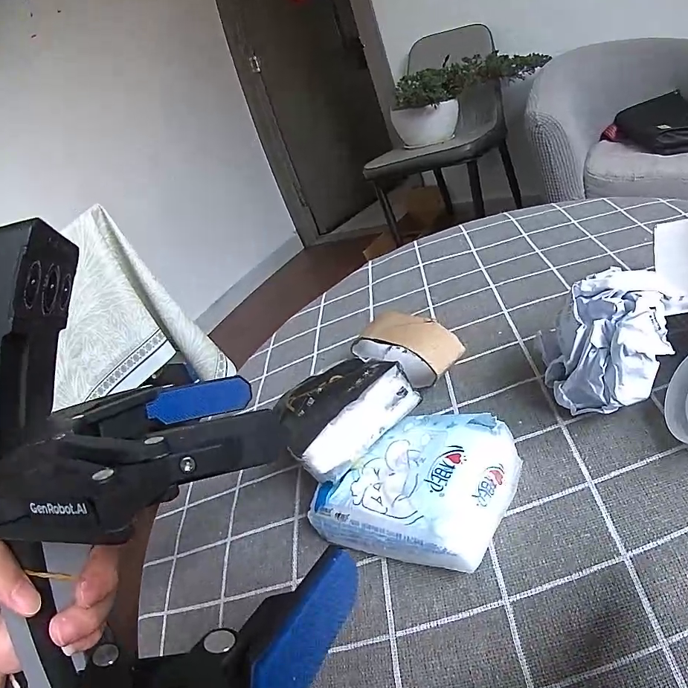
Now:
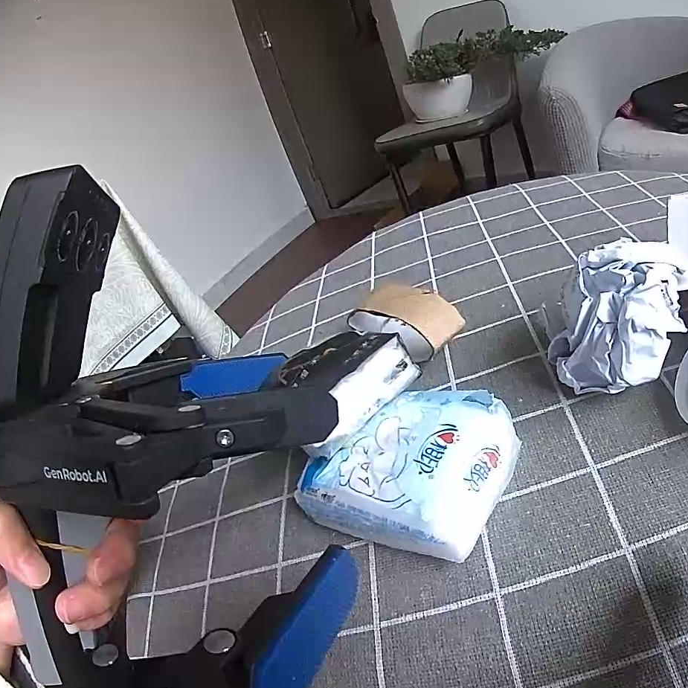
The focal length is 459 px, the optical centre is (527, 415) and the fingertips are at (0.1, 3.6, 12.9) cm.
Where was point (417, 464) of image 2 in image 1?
[427, 483]
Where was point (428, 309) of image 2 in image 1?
[429, 337]
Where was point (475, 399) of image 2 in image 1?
[479, 422]
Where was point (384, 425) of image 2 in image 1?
[394, 448]
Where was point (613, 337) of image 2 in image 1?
[606, 361]
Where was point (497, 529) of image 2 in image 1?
[504, 541]
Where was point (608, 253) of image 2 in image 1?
[600, 282]
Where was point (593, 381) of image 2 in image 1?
[588, 402]
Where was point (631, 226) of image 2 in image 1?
[619, 252]
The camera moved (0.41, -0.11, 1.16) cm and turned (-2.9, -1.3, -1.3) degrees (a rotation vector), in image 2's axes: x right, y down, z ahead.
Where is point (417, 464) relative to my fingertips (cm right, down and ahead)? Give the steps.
In image 1: (427, 483)
Lens distortion: small
Corrected for the turn = (427, 483) rotated by (2.9, 1.3, 1.3) degrees = (437, 457)
Parallax in x = 437 - 417 = 20 px
Pixels from centre = 437 - 527 = -90 px
Depth = (focal length · move right - pixels from centre · move ahead) / parallax = (459 · 0.41 - (-90) · 1.16) / 20 = (188.19 - (-104.4)) / 20 = 292.59 / 20 = 14.6 cm
Right of the camera = (x - centre x) · depth / focal length = (417 - 527) · 14.6 / 459 = -3.5 cm
Down from the camera = (y - centre y) · depth / focal length = (464 - 415) · 14.6 / 459 = 1.6 cm
Offset = (right, down, depth) - fingertips = (-3.5, 1.6, 14.6) - (0.1, 3.6, 12.9) = (-3.6, -2.0, 1.7) cm
If I closed now, would that point be between the fingertips? no
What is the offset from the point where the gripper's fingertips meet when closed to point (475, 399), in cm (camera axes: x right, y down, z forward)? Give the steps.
In image 1: (479, 422)
Lens distortion: small
Corrected for the turn = (479, 422) rotated by (2.9, 1.3, 1.3) degrees = (490, 398)
Parallax in x = 490 - 475 = 15 px
Pixels from centre = 490 - 527 = -37 px
Depth = (focal length · move right - pixels from centre · move ahead) / parallax = (459 · 0.41 - (-37) · 1.16) / 15 = (188.19 - (-42.92)) / 15 = 231.11 / 15 = 15.4 cm
Right of the camera = (x - centre x) · depth / focal length = (475 - 527) · 15.4 / 459 = -1.7 cm
Down from the camera = (y - centre y) · depth / focal length = (399 - 415) · 15.4 / 459 = -0.5 cm
Offset = (right, down, depth) - fingertips = (-1.7, -0.5, 15.4) - (0.1, 3.6, 12.9) = (-1.8, -4.1, 2.5) cm
If I closed now, would that point be between the fingertips? no
